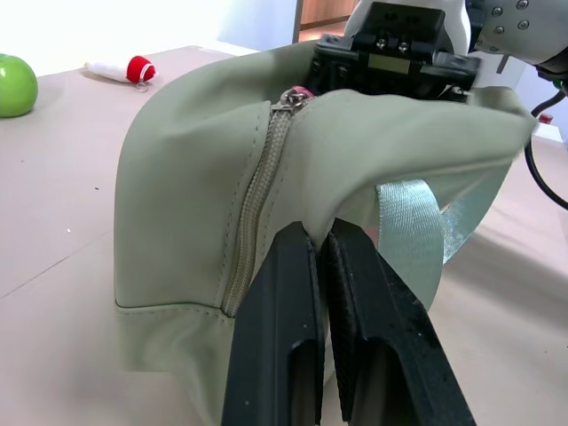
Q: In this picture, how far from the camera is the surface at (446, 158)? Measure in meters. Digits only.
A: 0.105
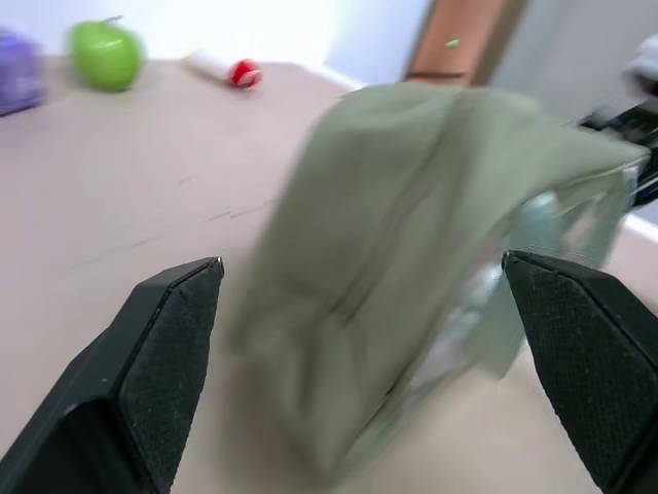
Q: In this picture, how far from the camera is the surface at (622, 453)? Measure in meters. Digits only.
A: 0.063
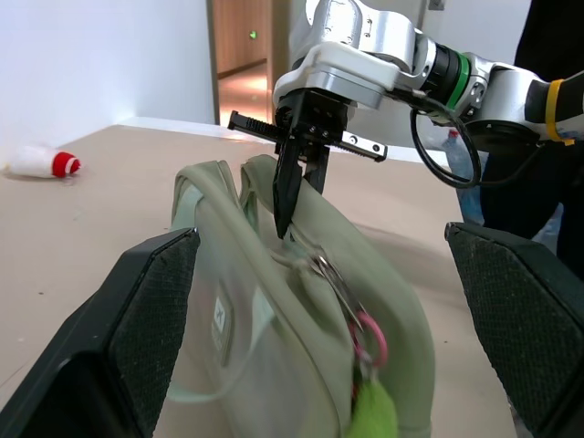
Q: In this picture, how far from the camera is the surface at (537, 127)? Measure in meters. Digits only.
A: 0.331
